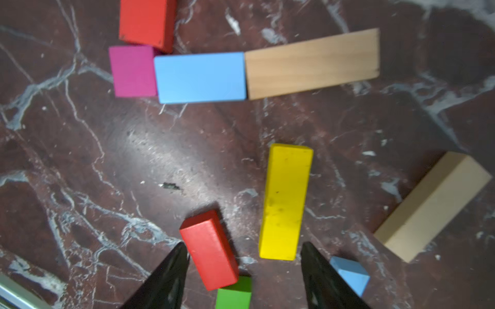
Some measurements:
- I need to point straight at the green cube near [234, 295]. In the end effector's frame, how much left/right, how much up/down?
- left: 0.3 inches, down: 3.5 inches
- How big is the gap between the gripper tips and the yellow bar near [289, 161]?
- around 2.6 inches
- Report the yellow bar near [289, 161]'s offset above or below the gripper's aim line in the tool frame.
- up: 0.9 inches
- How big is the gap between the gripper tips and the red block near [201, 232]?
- around 2.3 inches
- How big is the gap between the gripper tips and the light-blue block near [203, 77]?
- around 4.1 inches
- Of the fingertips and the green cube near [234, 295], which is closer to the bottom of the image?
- the green cube near [234, 295]
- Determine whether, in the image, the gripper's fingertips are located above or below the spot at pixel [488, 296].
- above
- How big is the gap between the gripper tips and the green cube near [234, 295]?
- around 3.6 inches
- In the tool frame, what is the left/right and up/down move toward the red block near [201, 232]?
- left: 1.4 inches, down: 1.2 inches
